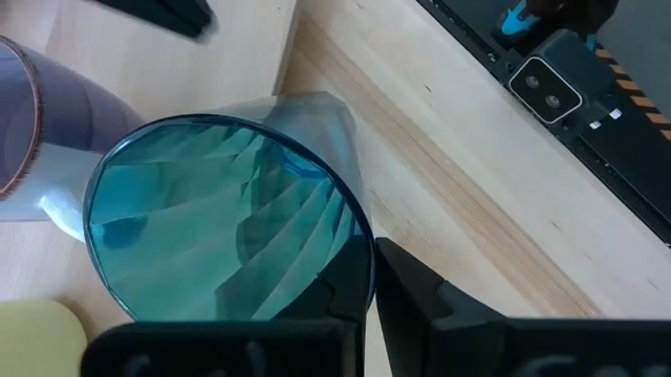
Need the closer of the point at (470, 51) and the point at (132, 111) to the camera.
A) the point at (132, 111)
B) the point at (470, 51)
A)
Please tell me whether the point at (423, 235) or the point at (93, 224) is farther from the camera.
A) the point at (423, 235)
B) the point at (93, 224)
A)
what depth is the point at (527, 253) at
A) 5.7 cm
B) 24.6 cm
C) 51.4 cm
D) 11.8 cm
B)
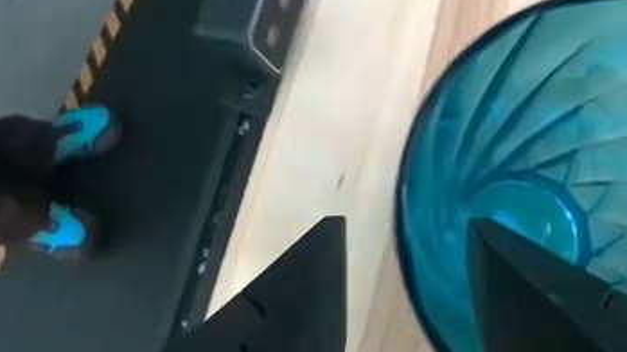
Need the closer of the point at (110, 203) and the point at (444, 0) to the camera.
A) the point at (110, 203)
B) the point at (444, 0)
B)
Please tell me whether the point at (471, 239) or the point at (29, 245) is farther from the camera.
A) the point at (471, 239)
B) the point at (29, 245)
B)
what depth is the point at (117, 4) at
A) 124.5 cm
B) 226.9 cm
A)
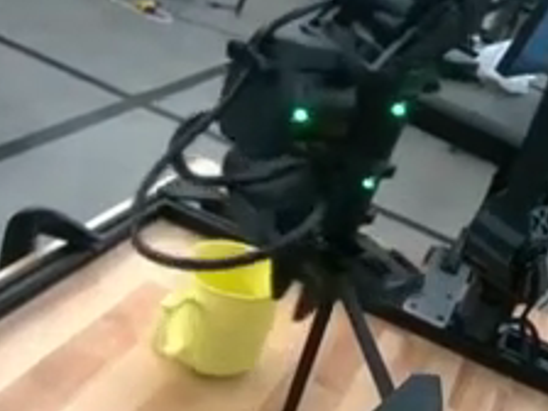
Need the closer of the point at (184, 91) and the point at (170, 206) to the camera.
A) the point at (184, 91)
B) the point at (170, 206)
B)
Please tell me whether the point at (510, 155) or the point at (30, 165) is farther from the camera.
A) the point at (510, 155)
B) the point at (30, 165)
B)
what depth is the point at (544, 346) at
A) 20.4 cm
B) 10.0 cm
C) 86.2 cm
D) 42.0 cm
C)
